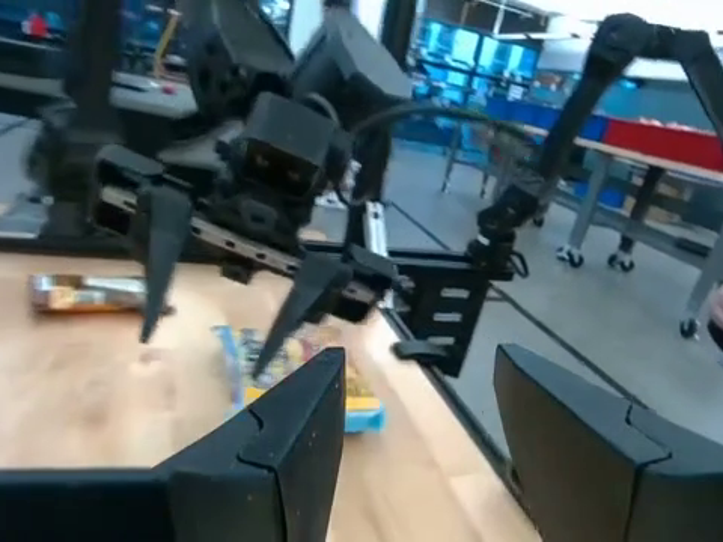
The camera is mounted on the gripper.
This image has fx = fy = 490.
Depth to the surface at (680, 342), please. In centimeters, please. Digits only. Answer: 283.4
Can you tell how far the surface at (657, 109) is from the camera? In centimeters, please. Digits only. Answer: 471.2
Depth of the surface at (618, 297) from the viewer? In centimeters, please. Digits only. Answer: 337.5
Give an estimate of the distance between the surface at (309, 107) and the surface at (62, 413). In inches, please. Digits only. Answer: 10.7
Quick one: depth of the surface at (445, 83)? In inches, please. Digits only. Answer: 197.7
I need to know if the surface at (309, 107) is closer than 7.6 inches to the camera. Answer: no
